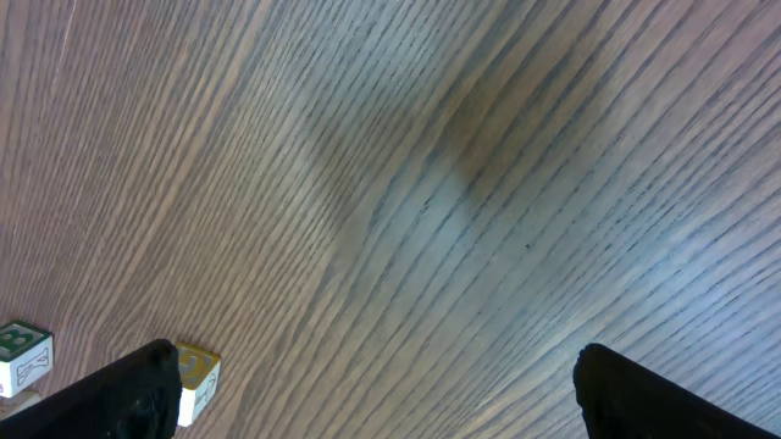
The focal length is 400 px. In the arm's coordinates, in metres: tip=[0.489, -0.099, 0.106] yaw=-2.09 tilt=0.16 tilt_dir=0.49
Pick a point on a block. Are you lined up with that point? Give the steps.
Block: pixel (26, 340)
Going straight down, the gripper lands at: (417, 214)
Gap right in the picture ≈ -0.252 m
Gap up in the picture ≈ -0.099 m
Picture right, in the arm's axes = (cos(yaw), sin(yaw)) = (cos(-2.09), sin(-2.09)) = (-0.496, -0.868)
Picture up, in the arm's axes = (-sin(yaw), cos(yaw)) = (0.868, -0.496)
Move = gap right * picture right + gap up * picture up = -0.252 * (-0.496, -0.868) + (-0.099) * (0.868, -0.496) = (0.039, 0.268) m
New position = tip + move = (0.489, -0.099) + (0.039, 0.268) = (0.528, 0.169) m
Distance to move = sqrt(0.039^2 + 0.268^2) = 0.271 m
Lined up (within 0.02 m)? 0.271 >= 0.02, so no
